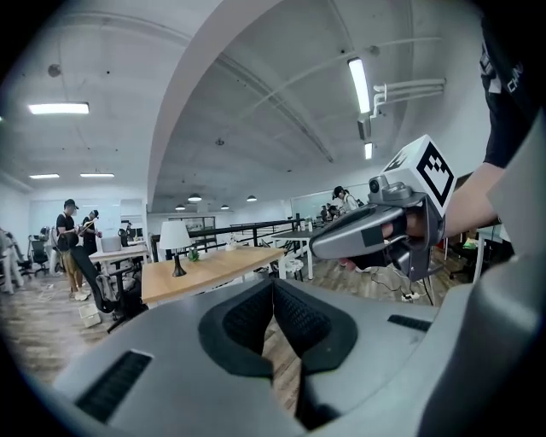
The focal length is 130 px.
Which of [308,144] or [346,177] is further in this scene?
[346,177]

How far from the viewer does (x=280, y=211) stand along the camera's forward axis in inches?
242.76

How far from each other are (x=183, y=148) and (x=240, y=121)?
220.4cm

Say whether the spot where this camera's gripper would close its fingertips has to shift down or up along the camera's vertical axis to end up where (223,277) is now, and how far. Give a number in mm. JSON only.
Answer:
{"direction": "down", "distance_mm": 362}

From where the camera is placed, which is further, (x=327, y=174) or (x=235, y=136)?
(x=327, y=174)

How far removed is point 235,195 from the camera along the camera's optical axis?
6789 mm

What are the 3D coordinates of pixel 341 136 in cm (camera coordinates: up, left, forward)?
(273.9, -236.2, 369.2)

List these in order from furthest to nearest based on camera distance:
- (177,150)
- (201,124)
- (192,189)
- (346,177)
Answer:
(192,189)
(346,177)
(177,150)
(201,124)

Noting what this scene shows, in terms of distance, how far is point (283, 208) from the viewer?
614.0 cm

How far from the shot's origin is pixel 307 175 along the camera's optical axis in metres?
6.405

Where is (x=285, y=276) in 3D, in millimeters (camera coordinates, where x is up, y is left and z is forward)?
(-700, -148, 1398)

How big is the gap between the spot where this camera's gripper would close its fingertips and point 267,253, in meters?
1.274

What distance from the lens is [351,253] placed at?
4.87 inches

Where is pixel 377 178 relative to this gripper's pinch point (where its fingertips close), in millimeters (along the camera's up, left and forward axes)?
(107, -143, 43)

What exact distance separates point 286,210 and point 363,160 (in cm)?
437.1

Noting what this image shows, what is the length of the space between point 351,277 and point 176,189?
8640 millimetres

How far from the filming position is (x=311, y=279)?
84.79 inches

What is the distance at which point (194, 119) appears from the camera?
2.489 m

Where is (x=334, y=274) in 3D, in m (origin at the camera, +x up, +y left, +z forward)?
(-1.116, -1.192, 2.210)

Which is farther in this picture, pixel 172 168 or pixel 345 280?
pixel 172 168

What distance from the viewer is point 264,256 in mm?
1201

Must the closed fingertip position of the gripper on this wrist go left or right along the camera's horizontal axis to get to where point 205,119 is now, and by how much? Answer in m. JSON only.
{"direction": "left", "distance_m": 1.726}

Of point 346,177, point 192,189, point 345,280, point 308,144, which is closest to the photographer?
point 345,280

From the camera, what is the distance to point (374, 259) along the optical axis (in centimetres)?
15.5

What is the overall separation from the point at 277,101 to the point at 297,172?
14.944 feet

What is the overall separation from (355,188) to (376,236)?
21.651ft

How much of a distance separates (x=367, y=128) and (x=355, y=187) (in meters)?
3.562
